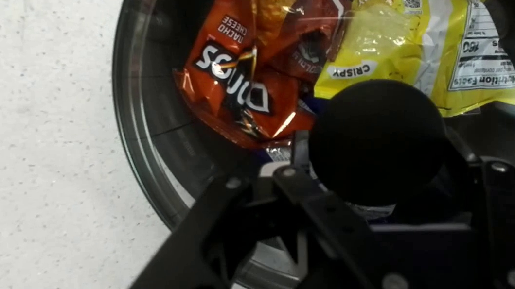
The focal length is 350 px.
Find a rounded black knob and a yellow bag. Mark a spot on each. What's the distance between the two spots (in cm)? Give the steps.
Rounded black knob: pixel (377, 143), depth ~ 14.8 cm
Yellow bag: pixel (425, 37), depth ~ 18.0 cm
Difference in the image plane ~ 6.0 cm
Depth difference = 18.0 - 14.8 = 3.2 cm
Total distance = sqrt(difference in the image plane**2 + depth difference**2) = sqrt(6.0**2 + 3.2**2) = 6.8 cm
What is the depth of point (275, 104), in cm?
21.4
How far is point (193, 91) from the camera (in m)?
0.226
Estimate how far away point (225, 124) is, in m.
0.216
